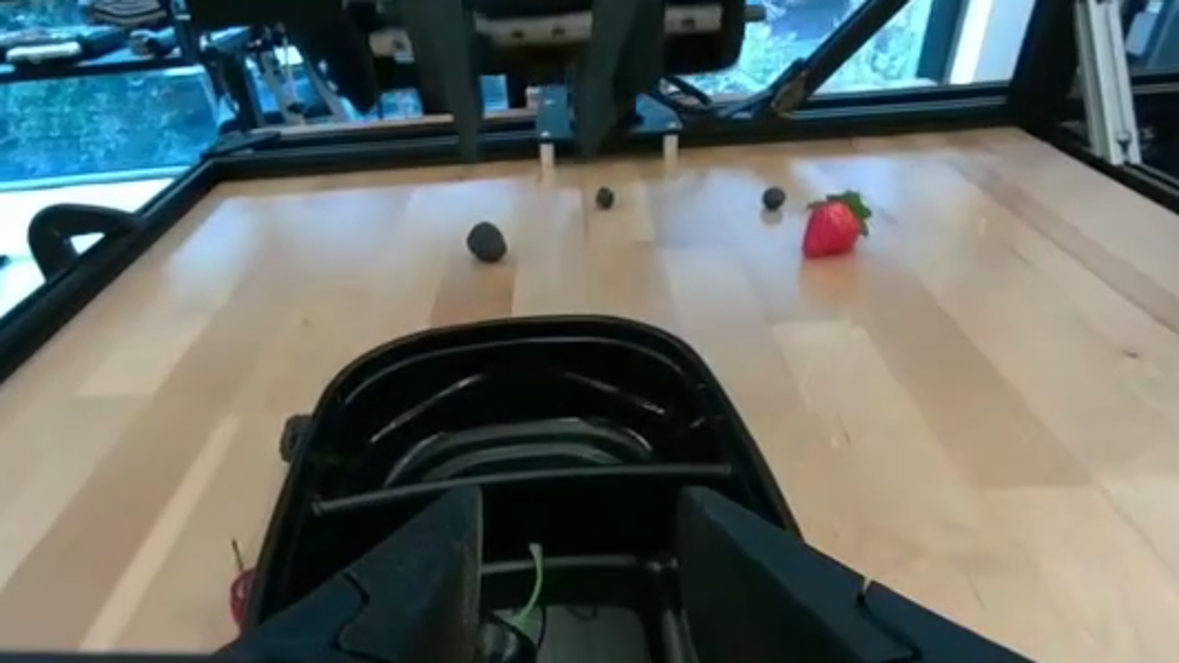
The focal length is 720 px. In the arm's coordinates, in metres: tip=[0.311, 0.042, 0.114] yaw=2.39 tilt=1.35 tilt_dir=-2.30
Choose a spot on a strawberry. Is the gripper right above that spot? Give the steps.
Strawberry: pixel (838, 216)
Going straight down, the gripper lands: below the image
Gap right in the image ≈ 0.174 m
Gap up in the image ≈ 0.339 m
Image right, in the arm's axes = (cos(yaw), sin(yaw)) = (cos(2.39), sin(2.39)) = (-0.731, 0.683)
Image up, in the arm's axes = (-sin(yaw), cos(yaw)) = (-0.683, -0.731)
Move = gap right * image right + gap up * image up = 0.174 * (-0.731, 0.683) + 0.339 * (-0.683, -0.731) = (-0.359, -0.129) m
Target = tip + move = (0.311, 0.042) + (-0.359, -0.129) = (-0.048, -0.087) m
Length of the move = sqrt((-0.359)^2 + (-0.129)^2) = 0.381 m
Lined up (within 0.02 m)? 0.381 >= 0.02, so no
